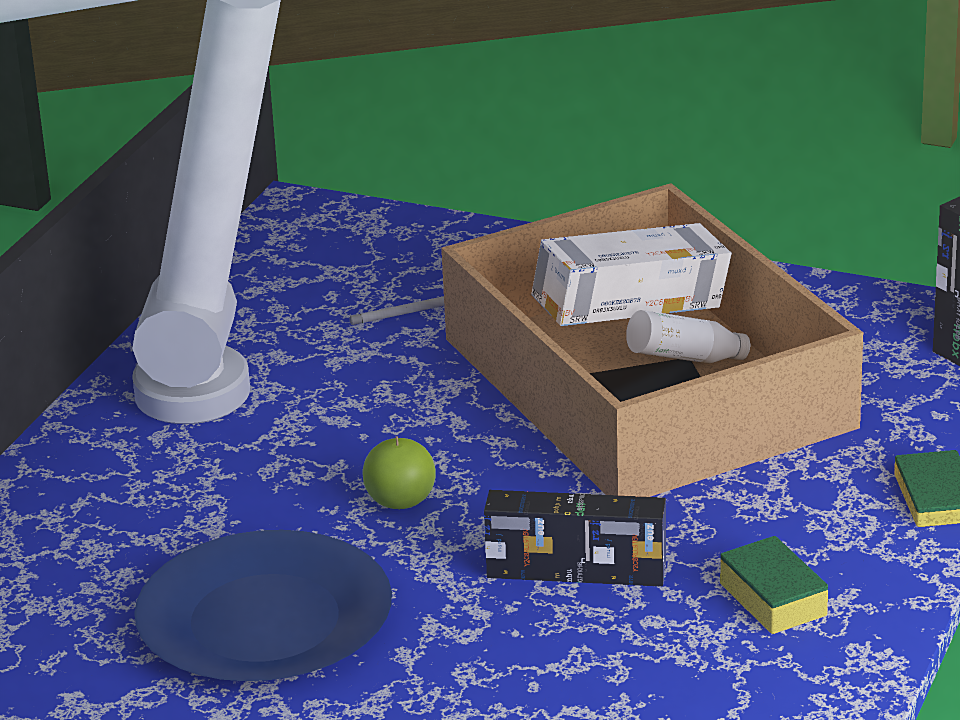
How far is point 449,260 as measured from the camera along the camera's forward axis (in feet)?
10.635

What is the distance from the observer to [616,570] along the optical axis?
9.443 ft

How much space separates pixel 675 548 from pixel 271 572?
411 mm

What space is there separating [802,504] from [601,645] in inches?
12.54

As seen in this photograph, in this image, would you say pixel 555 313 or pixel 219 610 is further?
pixel 555 313

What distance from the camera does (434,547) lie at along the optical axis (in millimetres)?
2956

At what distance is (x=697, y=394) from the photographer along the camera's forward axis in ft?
9.800

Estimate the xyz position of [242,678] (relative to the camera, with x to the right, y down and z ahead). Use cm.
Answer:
(-22.6, 30.3, 274.4)

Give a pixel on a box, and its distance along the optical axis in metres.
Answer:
(575, 537), 2.864 metres

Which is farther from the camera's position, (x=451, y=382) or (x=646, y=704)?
(x=451, y=382)

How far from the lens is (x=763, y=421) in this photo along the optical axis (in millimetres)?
3048

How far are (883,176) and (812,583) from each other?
2.327m

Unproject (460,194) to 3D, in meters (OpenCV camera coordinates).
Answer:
(-0.034, -0.289, 5.047)

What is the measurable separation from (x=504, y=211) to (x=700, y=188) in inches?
13.69

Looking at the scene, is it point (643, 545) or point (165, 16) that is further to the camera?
point (165, 16)

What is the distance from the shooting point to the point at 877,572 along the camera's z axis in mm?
2888

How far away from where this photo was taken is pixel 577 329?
10.881 feet

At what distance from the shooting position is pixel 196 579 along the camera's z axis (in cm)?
290.5

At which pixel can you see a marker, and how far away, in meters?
[396,310], 3.358 meters
